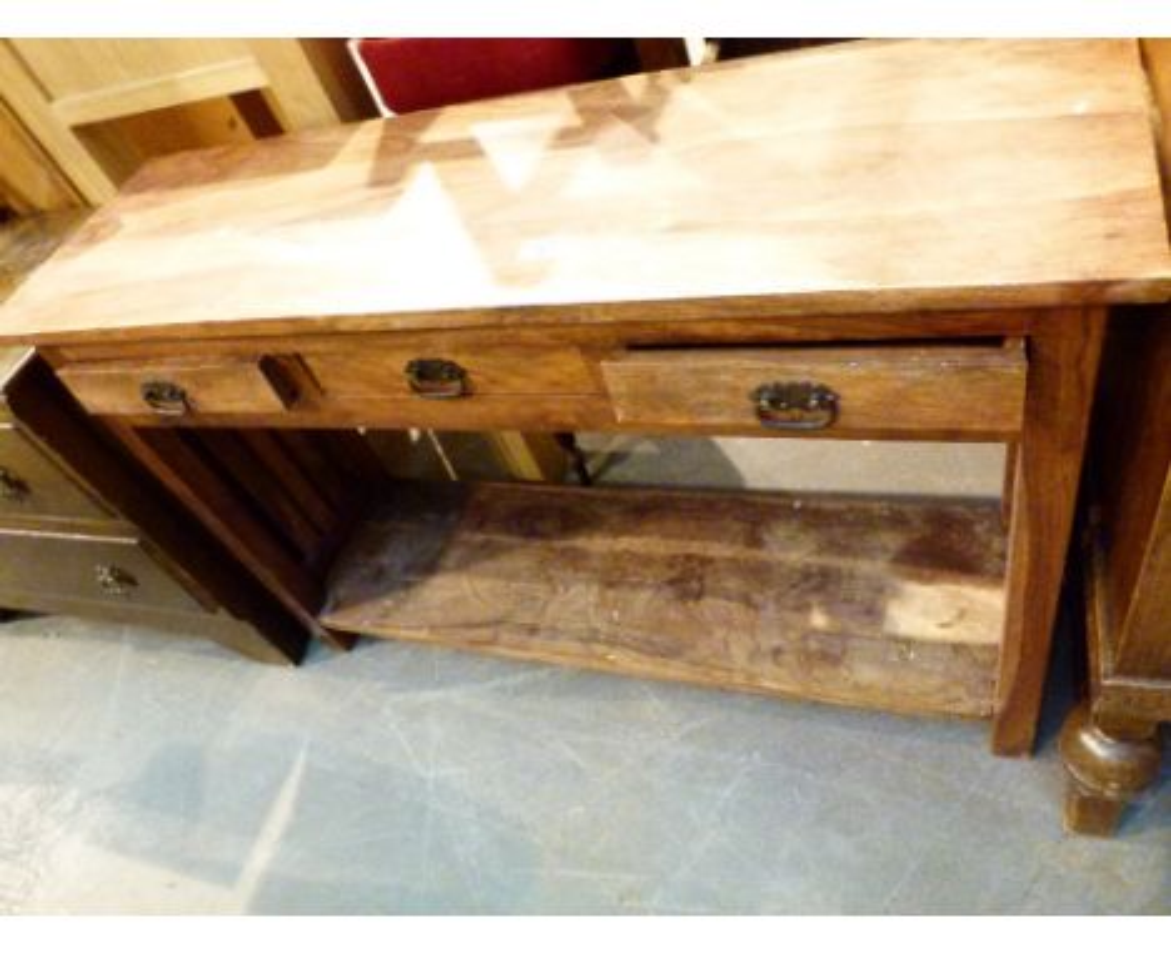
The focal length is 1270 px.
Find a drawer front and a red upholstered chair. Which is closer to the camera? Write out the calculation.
Drawer front: at (821, 389), depth ≈ 135.1 cm
Red upholstered chair: at (481, 68), depth ≈ 183.1 cm
Depths: 135.1 < 183.1
Answer: drawer front
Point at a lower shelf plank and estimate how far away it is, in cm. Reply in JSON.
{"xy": [694, 589], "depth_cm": 200.9}
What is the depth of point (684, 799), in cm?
197.5
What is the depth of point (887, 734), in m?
1.957
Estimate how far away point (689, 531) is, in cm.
209.7
